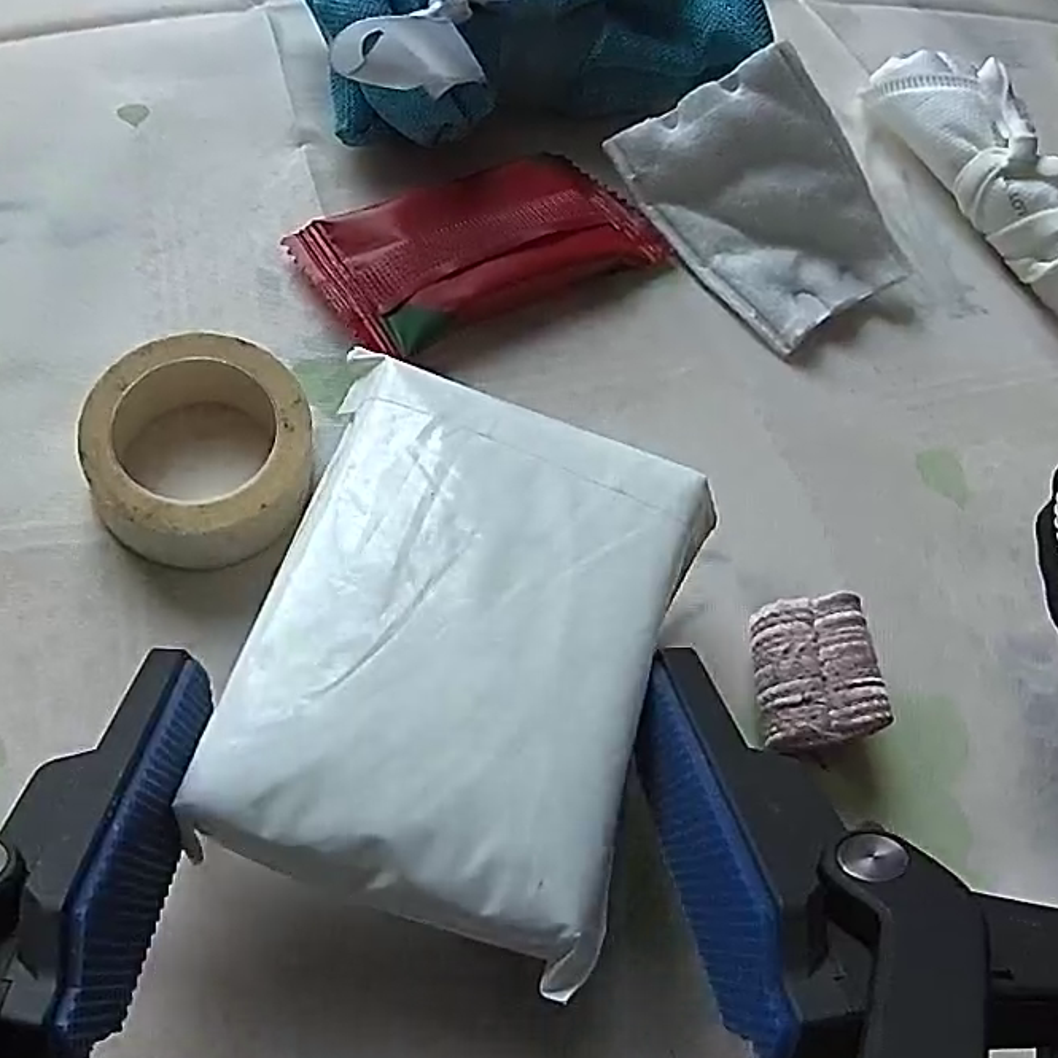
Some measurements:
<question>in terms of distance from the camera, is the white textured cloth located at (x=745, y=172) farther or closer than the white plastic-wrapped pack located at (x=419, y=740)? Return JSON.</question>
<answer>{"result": "farther"}</answer>
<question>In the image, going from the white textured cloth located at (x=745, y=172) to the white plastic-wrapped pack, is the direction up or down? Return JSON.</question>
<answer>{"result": "down"}</answer>
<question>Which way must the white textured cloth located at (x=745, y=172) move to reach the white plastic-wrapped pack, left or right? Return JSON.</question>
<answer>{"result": "left"}</answer>
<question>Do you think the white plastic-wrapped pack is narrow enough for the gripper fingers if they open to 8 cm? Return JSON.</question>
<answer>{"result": true}</answer>
